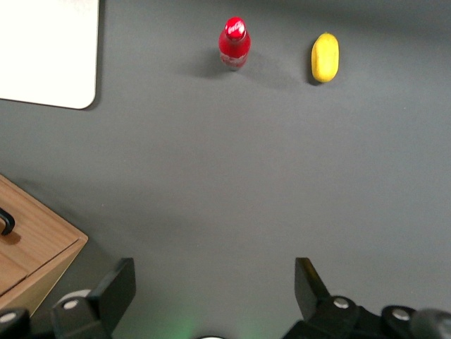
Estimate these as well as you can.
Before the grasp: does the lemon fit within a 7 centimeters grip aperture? Yep.
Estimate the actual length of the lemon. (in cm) 8.9
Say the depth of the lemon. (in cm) 49.3
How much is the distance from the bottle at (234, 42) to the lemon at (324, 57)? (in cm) 19.5
